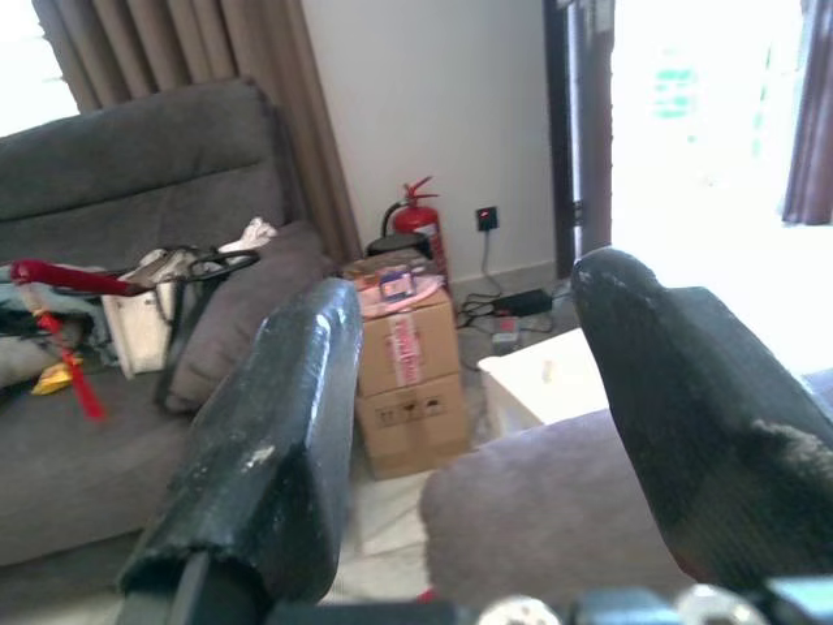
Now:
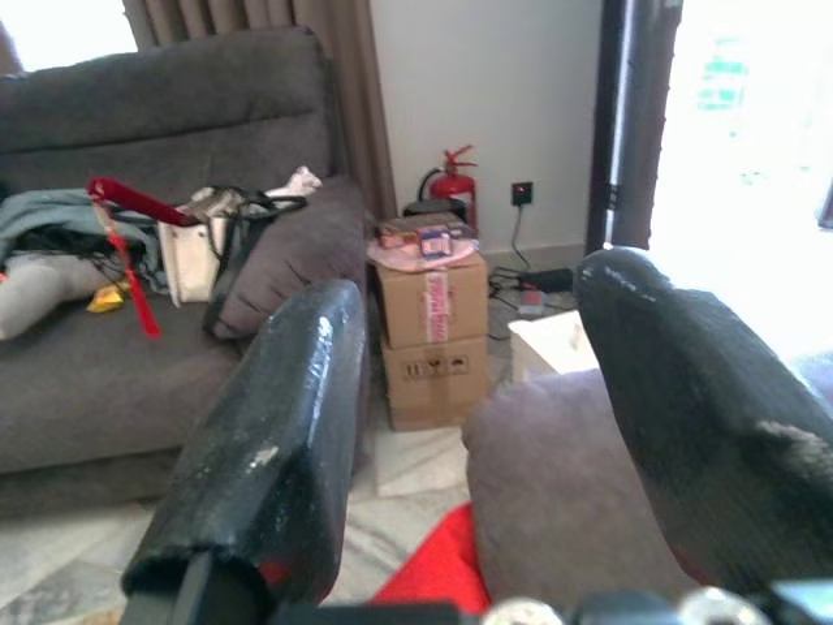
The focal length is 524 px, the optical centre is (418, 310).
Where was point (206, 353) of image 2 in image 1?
[161, 428]
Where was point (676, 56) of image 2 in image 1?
[613, 75]
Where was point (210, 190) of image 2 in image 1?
[160, 252]
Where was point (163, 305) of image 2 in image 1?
[114, 378]
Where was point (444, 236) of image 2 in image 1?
[405, 276]
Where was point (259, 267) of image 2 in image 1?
[208, 332]
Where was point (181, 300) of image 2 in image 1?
[134, 371]
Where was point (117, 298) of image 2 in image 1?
[65, 377]
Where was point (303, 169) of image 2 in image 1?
[257, 220]
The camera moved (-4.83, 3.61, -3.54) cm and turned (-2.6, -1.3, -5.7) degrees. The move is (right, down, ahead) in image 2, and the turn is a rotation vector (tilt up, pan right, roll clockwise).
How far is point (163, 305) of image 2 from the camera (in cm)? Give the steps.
In image 1: (114, 378)
Lens distortion: small
With the camera's turn undone = (114, 378) rotated by (2.6, 1.3, 5.7) degrees = (127, 324)
Shift in x = 127 - 163 = -36 px
Pixels from centre = 127 - 418 = -291 px
Depth = (focal length * move right - pixels from centre * move ahead) / shift = (524 * (-4.83) - (-291) * (-3.54)) / (-36) = (-2530.92 - 1030.14) / (-36) = -3561.06 / (-36) = 98.9 cm
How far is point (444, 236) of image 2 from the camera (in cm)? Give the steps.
In image 1: (405, 276)
Lens distortion: small
With the camera's turn undone = (405, 276) rotated by (2.6, 1.3, 5.7) degrees = (421, 252)
Shift in x = 421 - 444 = -23 px
Pixels from centre = 421 - 418 = 3 px
Depth = (focal length * move right - pixels from centre * move ahead) / shift = (524 * (-4.83) - 3 * (-3.54)) / (-23) = (-2530.92 - (-10.62)) / (-23) = -2520.3 / (-23) = 109.6 cm
